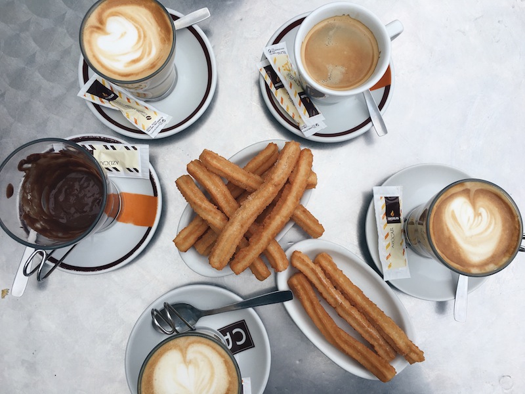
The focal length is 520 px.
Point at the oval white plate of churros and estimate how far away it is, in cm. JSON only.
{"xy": [365, 285], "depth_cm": 55.4}
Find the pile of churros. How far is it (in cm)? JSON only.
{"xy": [247, 207], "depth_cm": 50.0}
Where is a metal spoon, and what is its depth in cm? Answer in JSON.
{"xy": [196, 314], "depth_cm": 53.2}
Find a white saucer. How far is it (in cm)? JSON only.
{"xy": [115, 235], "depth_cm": 53.3}
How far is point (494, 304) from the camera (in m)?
0.60
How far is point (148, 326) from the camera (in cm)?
52.2
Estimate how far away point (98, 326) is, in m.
0.58
